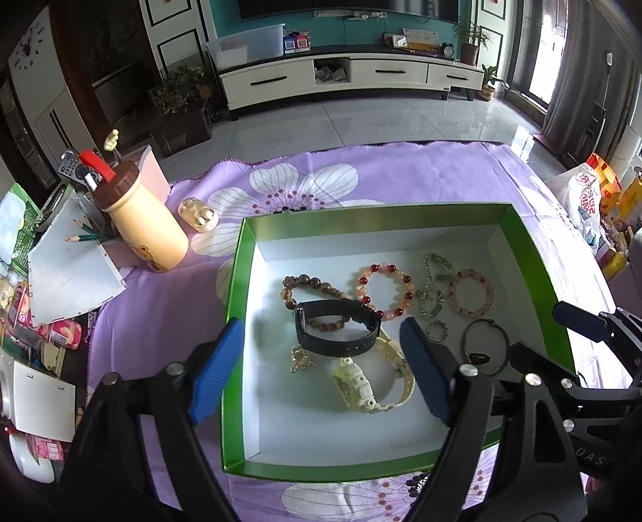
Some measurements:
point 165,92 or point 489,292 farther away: Point 165,92
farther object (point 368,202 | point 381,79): Point 381,79
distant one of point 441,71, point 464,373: Point 441,71
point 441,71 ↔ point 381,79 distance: 516 millimetres
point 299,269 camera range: 261 millimetres
